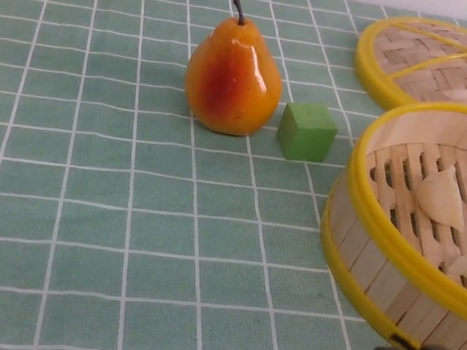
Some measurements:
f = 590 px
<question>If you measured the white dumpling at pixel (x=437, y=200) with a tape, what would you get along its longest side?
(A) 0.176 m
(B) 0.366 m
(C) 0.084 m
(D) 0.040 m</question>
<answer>D</answer>
